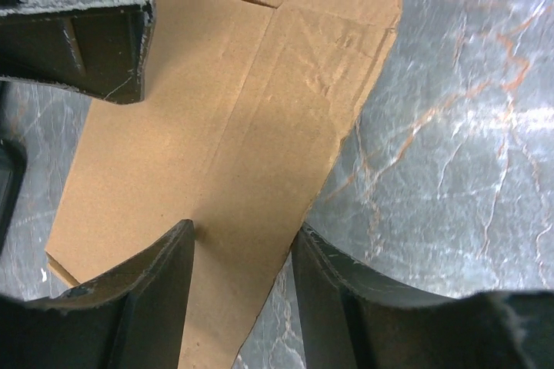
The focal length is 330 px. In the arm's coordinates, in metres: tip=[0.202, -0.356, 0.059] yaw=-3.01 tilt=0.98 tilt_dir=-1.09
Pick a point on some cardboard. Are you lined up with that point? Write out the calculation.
Cardboard: at (215, 154)
Going straight down, the gripper lands at: (241, 226)
Error right in the picture ≈ -0.009 m
Error up in the picture ≈ 0.032 m
Picture right, in the arm's axes = (cos(yaw), sin(yaw)) = (cos(-3.01), sin(-3.01)) = (-0.991, -0.131)
Picture up, in the arm's axes = (-sin(yaw), cos(yaw)) = (0.131, -0.991)
Move = error right × picture right + error up × picture up = -0.009 × (-0.991, -0.131) + 0.032 × (0.131, -0.991) = (0.013, -0.031) m
Goal = tip + move = (0.202, -0.356) + (0.013, -0.031) = (0.215, -0.387) m
Distance to move = √(0.013² + (-0.031)²) = 0.034 m
Lined up (within 0.02 m)? 0.034 ≥ 0.02, so no
